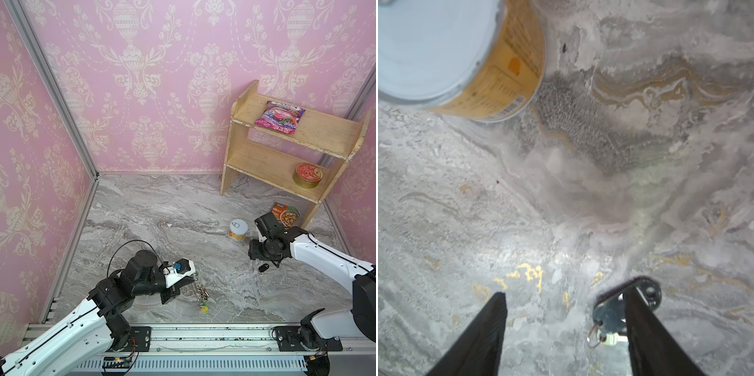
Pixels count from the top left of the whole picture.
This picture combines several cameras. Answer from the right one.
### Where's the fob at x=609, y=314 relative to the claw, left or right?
right

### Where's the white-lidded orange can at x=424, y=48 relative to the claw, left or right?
left

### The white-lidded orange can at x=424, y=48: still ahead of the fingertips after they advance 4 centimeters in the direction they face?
no

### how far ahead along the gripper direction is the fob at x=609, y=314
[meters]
approx. 0.031 meters

